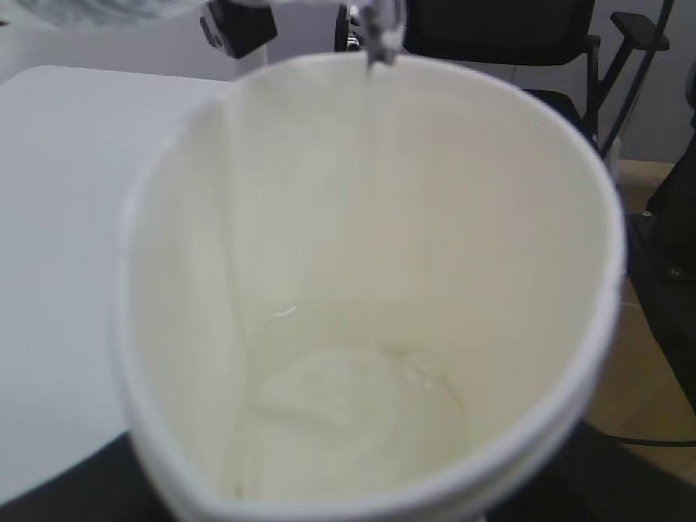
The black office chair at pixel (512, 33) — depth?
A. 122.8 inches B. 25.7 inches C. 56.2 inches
C
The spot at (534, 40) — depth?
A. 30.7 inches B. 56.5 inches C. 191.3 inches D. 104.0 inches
B
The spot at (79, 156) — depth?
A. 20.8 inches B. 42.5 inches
A
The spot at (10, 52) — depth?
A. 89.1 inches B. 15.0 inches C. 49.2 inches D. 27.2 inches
D
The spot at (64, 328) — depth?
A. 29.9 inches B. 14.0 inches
B
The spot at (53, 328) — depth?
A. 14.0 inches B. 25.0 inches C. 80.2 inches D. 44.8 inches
A
